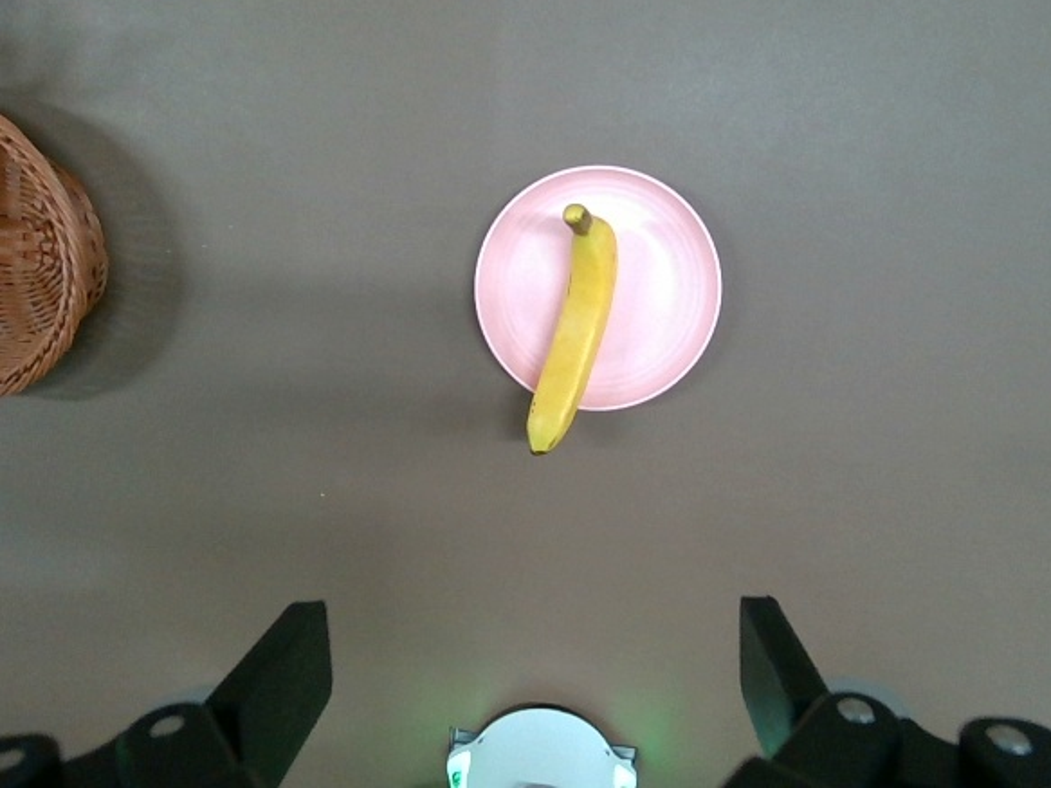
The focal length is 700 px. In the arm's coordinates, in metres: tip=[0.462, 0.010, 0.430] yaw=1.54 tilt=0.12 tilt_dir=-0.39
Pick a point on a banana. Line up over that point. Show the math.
Banana: pixel (586, 305)
Where the gripper would land: (584, 319)
Error right in the picture ≈ 0.002 m
Error up in the picture ≈ 0.011 m
Picture right, in the arm's axes = (cos(yaw), sin(yaw)) = (cos(1.54), sin(1.54)) = (0.031, 1.000)
Picture up, in the arm's axes = (-sin(yaw), cos(yaw)) = (-1.000, 0.031)
Move = error right · picture right + error up · picture up = 0.002 · (0.031, 1.000) + 0.011 · (-1.000, 0.031) = (-0.011, 0.002) m
Goal = tip + move = (0.462, 0.010) + (-0.011, 0.002) = (0.451, 0.012) m
Length of the move = √((-0.011)² + 0.002²) = 0.011 m
Lined up before the move (within 0.02 m)? 0.011 < 0.02, so yes
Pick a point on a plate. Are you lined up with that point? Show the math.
Plate: pixel (667, 296)
Where the gripper would land: (584, 319)
Error right in the picture ≈ 0.068 m
Error up in the picture ≈ 0.013 m
Picture right, in the arm's axes = (cos(yaw), sin(yaw)) = (cos(1.54), sin(1.54)) = (0.031, 1.000)
Picture up, in the arm's axes = (-sin(yaw), cos(yaw)) = (-1.000, 0.031)
Move = error right · picture right + error up · picture up = 0.068 · (0.031, 1.000) + 0.013 · (-1.000, 0.031) = (-0.011, 0.068) m
Goal = tip + move = (0.462, 0.010) + (-0.011, 0.068) = (0.451, 0.078) m
Length of the move = √((-0.011)² + 0.068²) = 0.069 m
Lined up (within 0.02 m)? 0.069 ≥ 0.02, so no
